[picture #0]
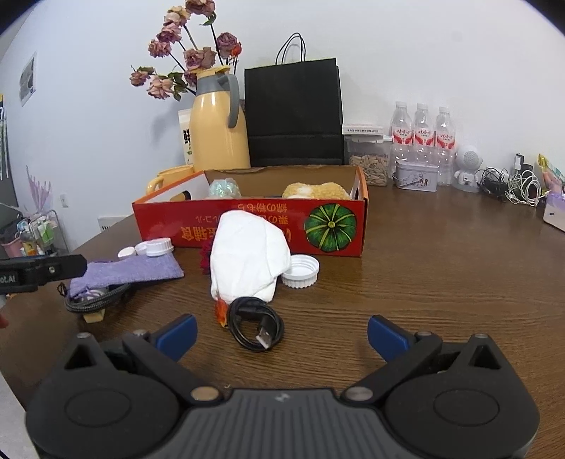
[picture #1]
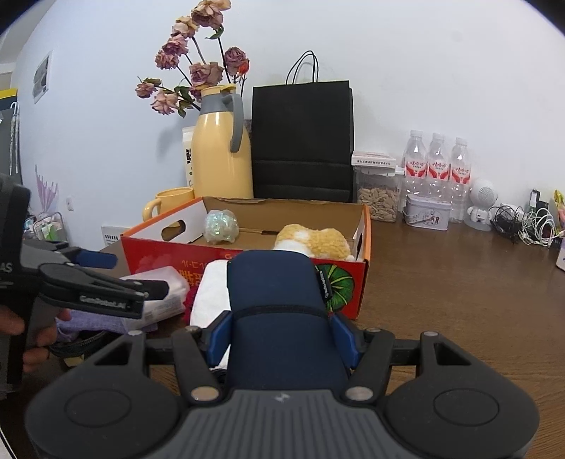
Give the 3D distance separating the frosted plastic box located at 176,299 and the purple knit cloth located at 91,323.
approximately 10.2 cm
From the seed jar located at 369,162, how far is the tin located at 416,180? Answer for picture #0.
approximately 12.3 cm
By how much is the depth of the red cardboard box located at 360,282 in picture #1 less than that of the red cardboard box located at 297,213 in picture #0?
4.3 cm
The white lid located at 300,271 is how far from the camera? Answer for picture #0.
approximately 25.7 cm
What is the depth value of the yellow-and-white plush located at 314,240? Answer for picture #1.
approximately 34.2 cm
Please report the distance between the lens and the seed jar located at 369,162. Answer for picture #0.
approximately 58.5 cm
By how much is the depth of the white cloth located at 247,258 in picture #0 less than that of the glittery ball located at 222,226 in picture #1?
18.3 cm
